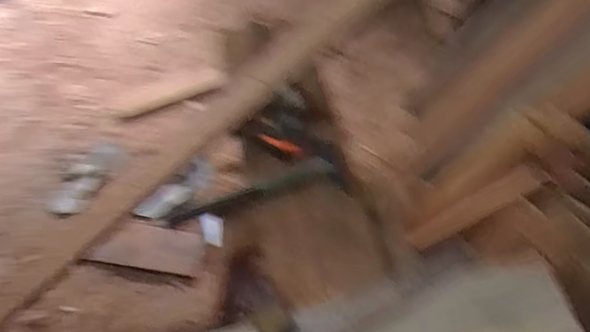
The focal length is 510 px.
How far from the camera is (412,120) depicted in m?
1.714

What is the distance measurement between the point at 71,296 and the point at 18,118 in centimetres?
56.7

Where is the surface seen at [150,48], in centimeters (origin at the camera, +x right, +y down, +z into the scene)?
(-46.4, -37.9, 165.6)

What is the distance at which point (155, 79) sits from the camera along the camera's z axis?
1628 millimetres

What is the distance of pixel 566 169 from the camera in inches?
40.30

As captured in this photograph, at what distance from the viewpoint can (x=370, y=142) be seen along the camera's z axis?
1.735 m

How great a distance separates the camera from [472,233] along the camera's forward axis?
3.624 feet

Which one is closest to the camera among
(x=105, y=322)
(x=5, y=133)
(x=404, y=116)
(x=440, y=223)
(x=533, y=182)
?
(x=533, y=182)

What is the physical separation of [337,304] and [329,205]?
0.151 metres

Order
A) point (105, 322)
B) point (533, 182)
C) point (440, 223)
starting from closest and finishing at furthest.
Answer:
point (533, 182), point (440, 223), point (105, 322)

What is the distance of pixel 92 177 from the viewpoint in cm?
144.5

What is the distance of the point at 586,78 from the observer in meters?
1.076

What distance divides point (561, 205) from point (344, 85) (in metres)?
0.820

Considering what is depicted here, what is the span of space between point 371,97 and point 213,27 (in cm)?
56.6

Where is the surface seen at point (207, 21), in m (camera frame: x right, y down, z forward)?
(-0.296, -0.486, 1.734)

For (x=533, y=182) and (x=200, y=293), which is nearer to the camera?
(x=533, y=182)

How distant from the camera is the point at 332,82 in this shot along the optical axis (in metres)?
1.612

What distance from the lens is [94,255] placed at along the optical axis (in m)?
1.343

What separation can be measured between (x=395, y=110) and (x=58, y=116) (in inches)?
41.23

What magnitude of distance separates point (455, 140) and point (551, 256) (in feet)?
1.567

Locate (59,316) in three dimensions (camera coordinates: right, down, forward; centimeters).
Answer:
(-59.2, 37.9, 129.5)

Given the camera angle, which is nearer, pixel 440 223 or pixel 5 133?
pixel 440 223

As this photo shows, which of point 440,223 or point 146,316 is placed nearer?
point 440,223
